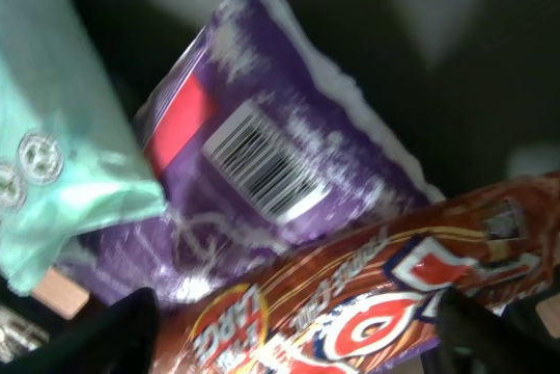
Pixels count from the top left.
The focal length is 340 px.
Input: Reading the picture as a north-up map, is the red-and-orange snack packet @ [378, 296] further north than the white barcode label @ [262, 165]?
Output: no
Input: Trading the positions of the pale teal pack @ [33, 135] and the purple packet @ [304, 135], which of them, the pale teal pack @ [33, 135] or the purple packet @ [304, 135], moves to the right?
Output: the pale teal pack
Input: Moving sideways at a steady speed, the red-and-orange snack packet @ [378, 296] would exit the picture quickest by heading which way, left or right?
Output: right
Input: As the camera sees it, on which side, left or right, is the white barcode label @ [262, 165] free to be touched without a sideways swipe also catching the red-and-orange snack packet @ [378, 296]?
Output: left
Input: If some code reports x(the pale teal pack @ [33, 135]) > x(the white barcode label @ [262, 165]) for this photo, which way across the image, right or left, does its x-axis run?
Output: left
